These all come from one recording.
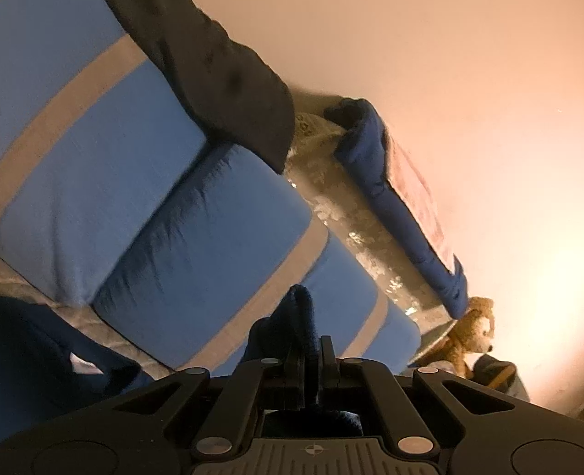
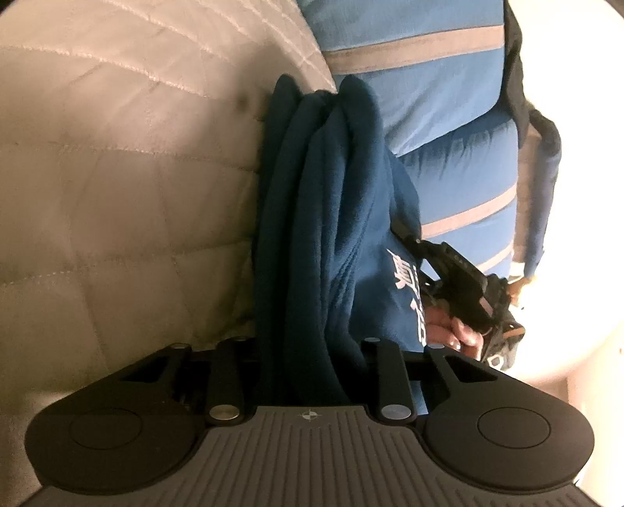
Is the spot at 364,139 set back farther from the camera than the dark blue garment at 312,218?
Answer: yep
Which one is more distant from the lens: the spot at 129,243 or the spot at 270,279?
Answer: the spot at 270,279
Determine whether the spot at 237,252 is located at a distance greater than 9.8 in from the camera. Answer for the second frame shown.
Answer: nope
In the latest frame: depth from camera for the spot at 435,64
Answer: 11.7 in
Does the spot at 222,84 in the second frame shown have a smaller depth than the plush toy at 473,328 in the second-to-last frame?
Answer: yep
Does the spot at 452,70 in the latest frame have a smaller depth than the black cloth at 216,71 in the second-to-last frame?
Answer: yep
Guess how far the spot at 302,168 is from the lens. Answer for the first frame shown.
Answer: 20.6 in
